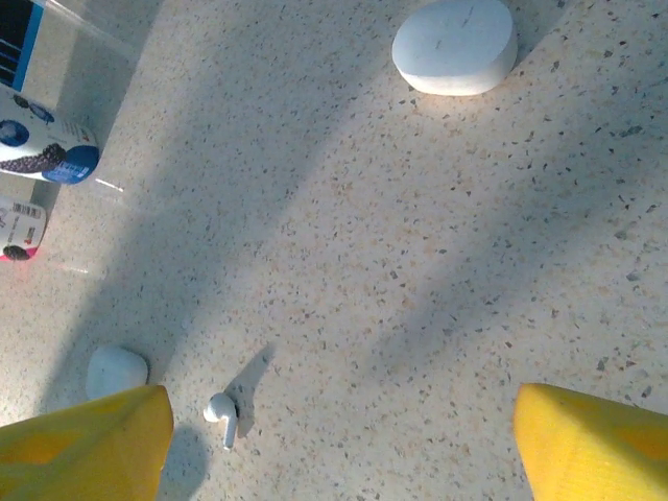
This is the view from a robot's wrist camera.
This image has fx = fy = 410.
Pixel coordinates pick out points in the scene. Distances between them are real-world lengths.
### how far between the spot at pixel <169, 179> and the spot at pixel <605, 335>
31.7 cm.

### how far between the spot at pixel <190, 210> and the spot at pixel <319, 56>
14.8 cm.

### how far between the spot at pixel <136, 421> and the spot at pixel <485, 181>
17.7 cm.

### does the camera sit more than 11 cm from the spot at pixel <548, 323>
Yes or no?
Yes.

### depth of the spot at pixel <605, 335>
16.1 cm.

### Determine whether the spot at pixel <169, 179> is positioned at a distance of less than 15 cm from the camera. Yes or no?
No.

